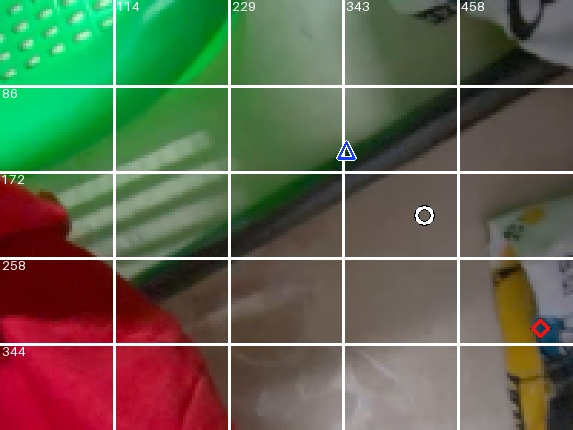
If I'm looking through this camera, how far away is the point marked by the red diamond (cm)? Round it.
The estimated depth of the point marked by the red diamond from the camera is 15 centimeters.
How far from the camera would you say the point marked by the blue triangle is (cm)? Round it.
The image puts the point marked by the blue triangle at a depth of 16 centimeters.
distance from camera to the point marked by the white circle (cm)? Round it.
The camera sees the point marked by the white circle at a depth of 16 centimeters.
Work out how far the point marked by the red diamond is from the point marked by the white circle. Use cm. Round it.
A string stretched from the point marked by the red diamond to the point marked by the white circle would measure 4 centimeters.
